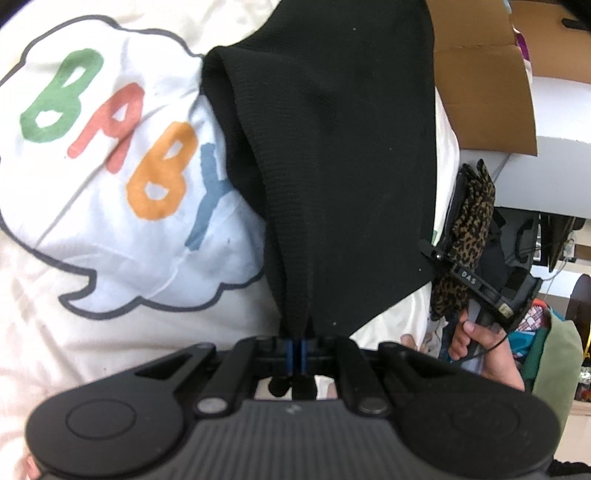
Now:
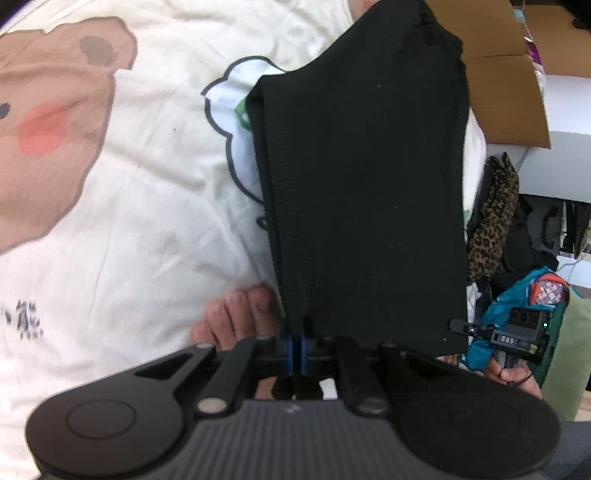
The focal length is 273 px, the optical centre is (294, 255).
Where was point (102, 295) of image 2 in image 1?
out of view
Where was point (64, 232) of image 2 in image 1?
out of view
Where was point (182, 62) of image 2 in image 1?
out of view
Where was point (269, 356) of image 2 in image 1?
on the gripper
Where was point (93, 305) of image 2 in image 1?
out of view
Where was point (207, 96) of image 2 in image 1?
out of view
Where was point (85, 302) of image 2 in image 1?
out of view
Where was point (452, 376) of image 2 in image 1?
on the gripper
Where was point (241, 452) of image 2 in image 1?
on the gripper
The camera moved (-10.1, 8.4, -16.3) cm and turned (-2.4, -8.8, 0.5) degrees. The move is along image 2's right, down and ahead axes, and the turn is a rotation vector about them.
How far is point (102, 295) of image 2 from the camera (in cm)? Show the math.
Match in image 1: out of view, so can't triangulate
Depth by eye ≈ 15.8 cm
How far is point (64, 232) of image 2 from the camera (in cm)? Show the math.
Match in image 1: out of view, so can't triangulate
Depth by eye ≈ 14.0 cm
